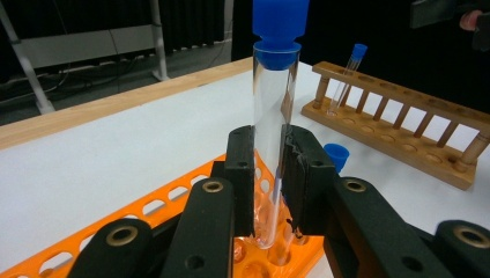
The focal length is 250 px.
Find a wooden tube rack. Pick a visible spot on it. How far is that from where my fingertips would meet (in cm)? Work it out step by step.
Where the fingertips would meet: at (266, 156), depth ~ 11.4 cm
Wooden tube rack: at (447, 163), depth ~ 32.6 cm
Ahead = object depth - fingertip depth = 32.6 - 11.4 = 21.2 cm
Right of the fingertips ~ 25.6 cm
Down from the fingertips ~ 2.4 cm
Straight-line distance = sqrt(ahead**2 + right**2 + down**2) = sqrt(21.2**2 + 25.6**2 + 2.4**2) = 33.3 cm
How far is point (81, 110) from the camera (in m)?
0.419
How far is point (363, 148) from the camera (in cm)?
36.0
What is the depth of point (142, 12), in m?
1.950
